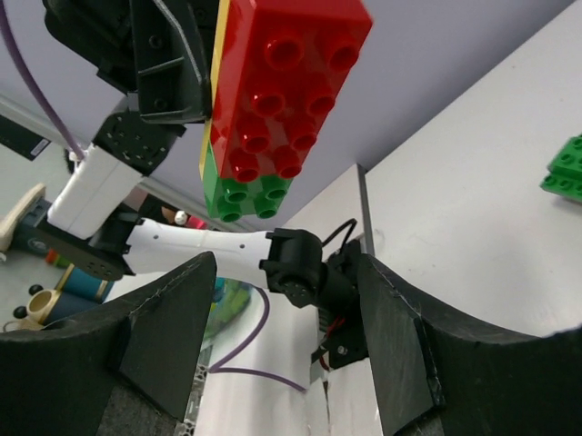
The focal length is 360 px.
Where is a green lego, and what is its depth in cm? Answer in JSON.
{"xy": [231, 199], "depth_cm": 14.0}
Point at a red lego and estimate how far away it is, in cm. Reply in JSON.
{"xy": [292, 50], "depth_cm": 8.9}
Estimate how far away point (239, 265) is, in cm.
45.8
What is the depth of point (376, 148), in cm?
68.2
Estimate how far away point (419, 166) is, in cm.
55.8
